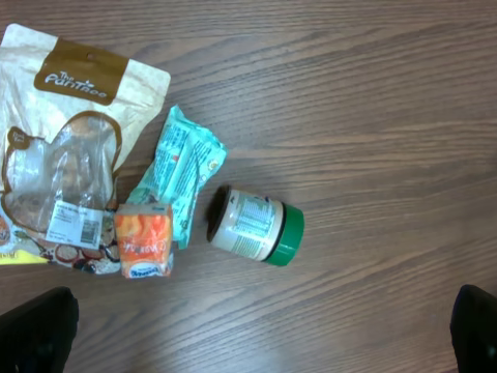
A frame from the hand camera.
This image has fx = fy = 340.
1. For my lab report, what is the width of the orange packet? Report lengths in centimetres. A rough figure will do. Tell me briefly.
I'd say 5 centimetres.
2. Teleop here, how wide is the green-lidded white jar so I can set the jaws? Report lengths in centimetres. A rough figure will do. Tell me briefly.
Close to 9 centimetres.
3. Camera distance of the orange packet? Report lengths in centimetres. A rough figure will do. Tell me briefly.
Its depth is about 32 centimetres.
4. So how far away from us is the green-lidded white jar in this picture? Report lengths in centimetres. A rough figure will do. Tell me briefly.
32 centimetres or so.
